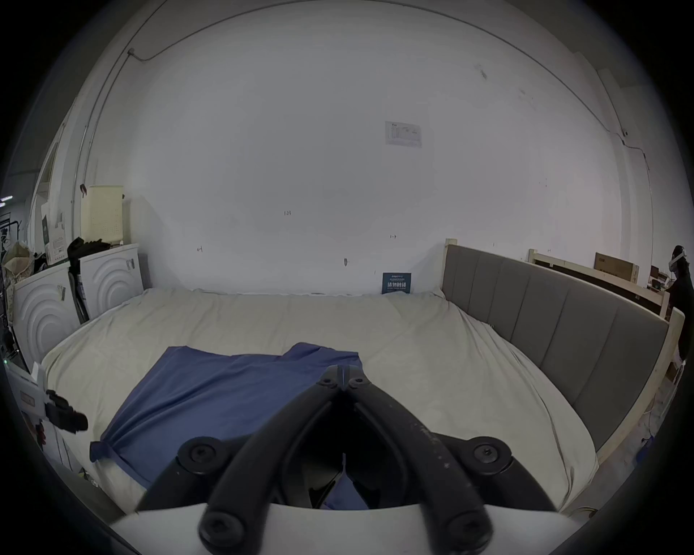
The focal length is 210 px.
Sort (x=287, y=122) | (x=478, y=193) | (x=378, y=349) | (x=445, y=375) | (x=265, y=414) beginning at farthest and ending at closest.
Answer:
(x=478, y=193) > (x=287, y=122) > (x=378, y=349) > (x=445, y=375) > (x=265, y=414)

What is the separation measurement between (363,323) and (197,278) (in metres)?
1.196

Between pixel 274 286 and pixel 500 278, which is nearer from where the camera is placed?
pixel 500 278

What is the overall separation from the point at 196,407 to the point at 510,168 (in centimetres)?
202.6

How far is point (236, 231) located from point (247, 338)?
77.3 centimetres

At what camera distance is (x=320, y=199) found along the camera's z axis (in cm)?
110.7

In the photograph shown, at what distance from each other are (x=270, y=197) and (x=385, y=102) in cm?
93.1

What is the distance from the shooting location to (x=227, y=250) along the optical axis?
1160 mm

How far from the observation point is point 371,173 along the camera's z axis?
42.34 inches

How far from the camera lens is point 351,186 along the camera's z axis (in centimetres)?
109.3

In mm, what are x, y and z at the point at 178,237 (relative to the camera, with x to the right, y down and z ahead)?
(-1202, -292, 1125)

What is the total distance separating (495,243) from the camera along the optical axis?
46.52 inches

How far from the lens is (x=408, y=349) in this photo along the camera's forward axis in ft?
1.981

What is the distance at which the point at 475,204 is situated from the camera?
1.120 meters

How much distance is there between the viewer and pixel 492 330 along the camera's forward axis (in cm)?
61.2

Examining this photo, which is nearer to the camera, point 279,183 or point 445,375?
point 445,375

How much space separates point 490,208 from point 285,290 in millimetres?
1465

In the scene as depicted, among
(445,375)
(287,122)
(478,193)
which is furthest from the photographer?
(478,193)

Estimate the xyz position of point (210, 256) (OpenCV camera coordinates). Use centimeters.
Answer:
(-91.0, -14.2, 116.6)

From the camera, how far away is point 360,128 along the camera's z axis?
1001mm

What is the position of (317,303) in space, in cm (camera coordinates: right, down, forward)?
(-15.0, 12.8, 101.4)

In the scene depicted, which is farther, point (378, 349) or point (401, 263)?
point (401, 263)

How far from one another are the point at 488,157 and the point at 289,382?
166.5 centimetres
